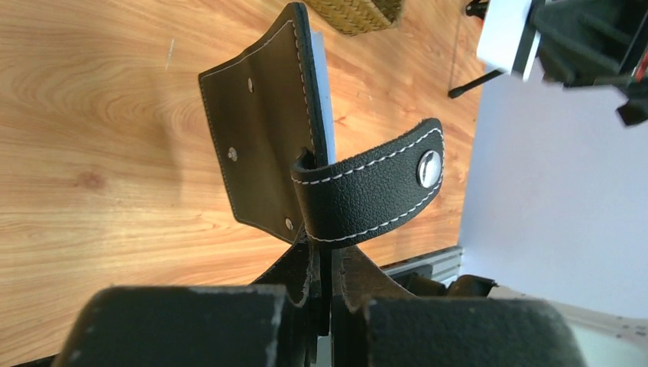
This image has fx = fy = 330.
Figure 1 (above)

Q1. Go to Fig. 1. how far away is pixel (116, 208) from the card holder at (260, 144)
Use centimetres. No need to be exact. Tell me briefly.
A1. That's roughly 14 centimeters.

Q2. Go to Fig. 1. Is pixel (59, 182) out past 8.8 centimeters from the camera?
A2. yes

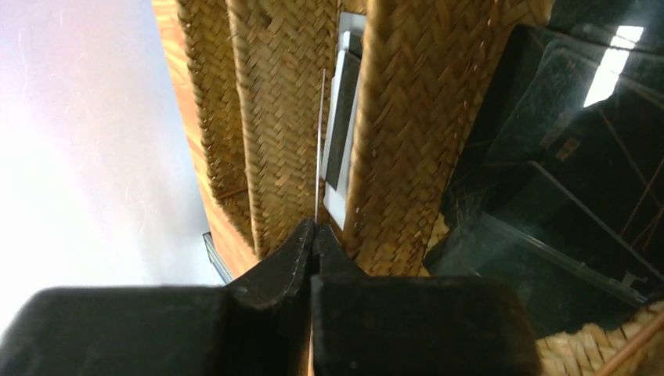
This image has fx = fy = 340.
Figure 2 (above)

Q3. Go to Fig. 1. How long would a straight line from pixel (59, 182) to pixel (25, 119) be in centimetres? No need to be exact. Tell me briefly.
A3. About 4 centimeters, straight-line.

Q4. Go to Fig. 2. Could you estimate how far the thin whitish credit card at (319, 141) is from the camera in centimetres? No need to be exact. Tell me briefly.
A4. It's 21 centimeters away.

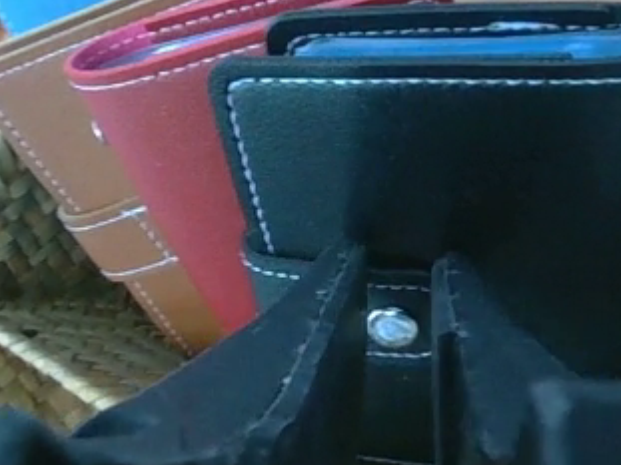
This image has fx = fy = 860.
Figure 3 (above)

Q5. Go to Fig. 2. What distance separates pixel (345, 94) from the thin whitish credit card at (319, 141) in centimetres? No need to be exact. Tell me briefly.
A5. roughly 4 centimeters

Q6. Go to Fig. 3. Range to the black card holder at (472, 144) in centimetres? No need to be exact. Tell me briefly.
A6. I'd estimate 12 centimeters.

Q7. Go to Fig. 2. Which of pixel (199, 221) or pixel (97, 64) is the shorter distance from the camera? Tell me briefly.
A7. It's pixel (97, 64).

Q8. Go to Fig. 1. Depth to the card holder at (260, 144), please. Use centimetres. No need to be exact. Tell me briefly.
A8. I'd say 15 centimeters.

